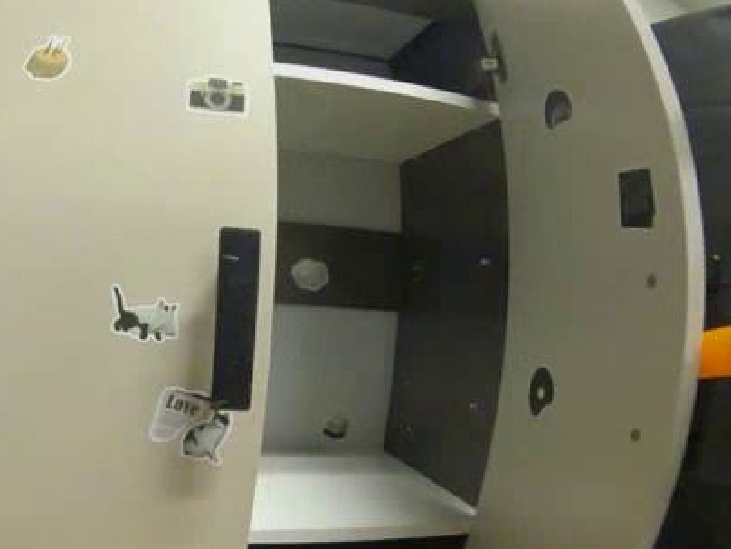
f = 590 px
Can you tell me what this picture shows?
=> It shows a pale cabinet with one door open onto mostly empty shelves, and stickers of cats, a camera and other designs on its surfaces.
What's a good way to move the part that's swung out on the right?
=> Swing it gently on its hinges.
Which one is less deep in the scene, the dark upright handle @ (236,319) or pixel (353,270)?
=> dark upright handle @ (236,319)
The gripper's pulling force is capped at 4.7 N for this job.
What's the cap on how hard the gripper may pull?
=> 4.7 N
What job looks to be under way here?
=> It looks like a cabinet door is being opened or closed.
